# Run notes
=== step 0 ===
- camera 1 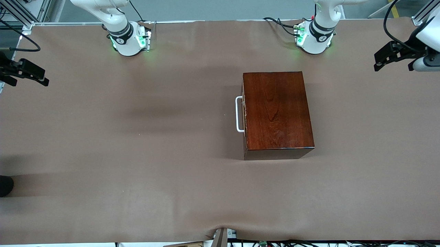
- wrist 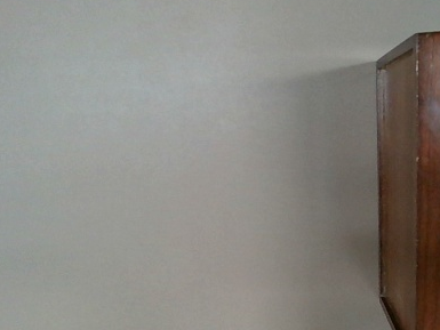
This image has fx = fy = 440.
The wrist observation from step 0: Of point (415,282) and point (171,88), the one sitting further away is point (171,88).
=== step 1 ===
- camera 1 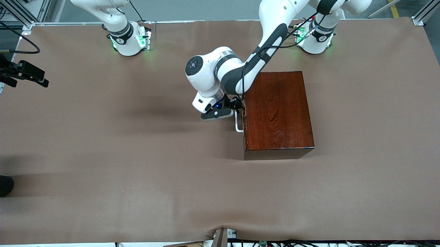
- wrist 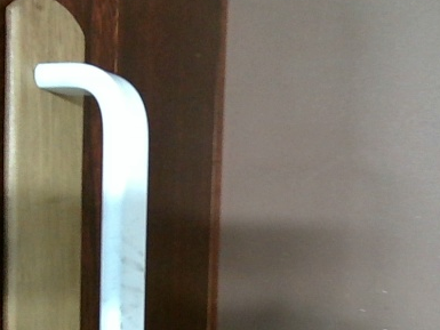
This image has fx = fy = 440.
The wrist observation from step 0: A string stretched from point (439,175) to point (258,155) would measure 0.285 metres.
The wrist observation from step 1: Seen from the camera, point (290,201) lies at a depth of 0.265 metres.
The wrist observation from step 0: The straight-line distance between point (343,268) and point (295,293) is 0.081 metres.
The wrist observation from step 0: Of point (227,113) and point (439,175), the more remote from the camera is point (227,113).
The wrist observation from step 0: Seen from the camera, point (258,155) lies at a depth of 0.637 metres.
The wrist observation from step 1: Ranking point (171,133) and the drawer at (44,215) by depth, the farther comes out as point (171,133).
